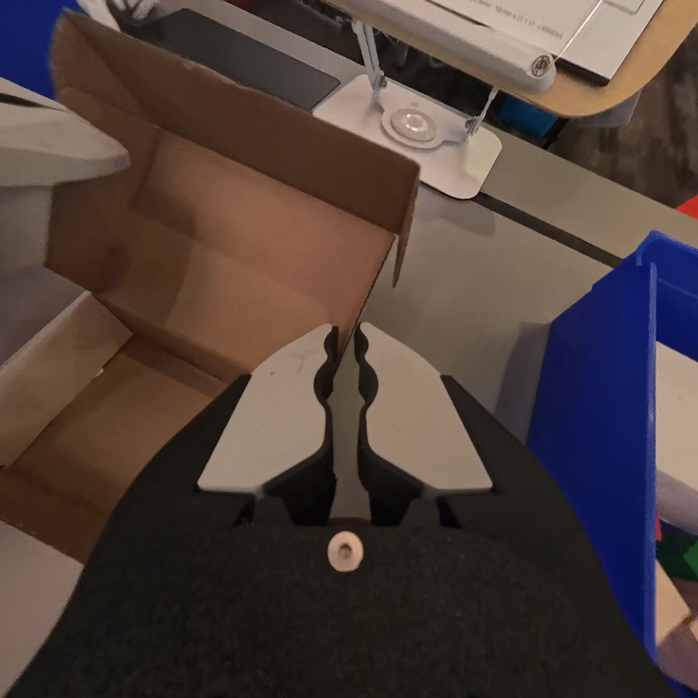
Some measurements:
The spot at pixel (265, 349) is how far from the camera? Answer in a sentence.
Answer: Relative to the camera, the spot at pixel (265, 349) sits at a depth of 16.1 cm.
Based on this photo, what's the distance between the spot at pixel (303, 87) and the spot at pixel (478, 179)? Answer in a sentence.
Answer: Taking depth into account, the spot at pixel (303, 87) and the spot at pixel (478, 179) are 26.3 cm apart.
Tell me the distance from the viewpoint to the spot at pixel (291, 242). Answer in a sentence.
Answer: Seen from the camera, the spot at pixel (291, 242) lies at a depth of 15.6 cm.
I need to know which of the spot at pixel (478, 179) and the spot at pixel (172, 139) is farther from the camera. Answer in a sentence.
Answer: Between the spot at pixel (478, 179) and the spot at pixel (172, 139), the more distant from the lens is the spot at pixel (478, 179).
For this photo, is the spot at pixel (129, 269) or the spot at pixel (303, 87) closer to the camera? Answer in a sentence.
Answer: Comparing how far the spot at pixel (129, 269) and the spot at pixel (303, 87) are from the camera, the nearer is the spot at pixel (129, 269).
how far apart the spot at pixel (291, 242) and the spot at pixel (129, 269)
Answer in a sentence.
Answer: The straight-line distance between the spot at pixel (291, 242) and the spot at pixel (129, 269) is 9.3 cm.
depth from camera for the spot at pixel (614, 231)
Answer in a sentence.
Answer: The range from the camera to the spot at pixel (614, 231) is 37.1 cm.
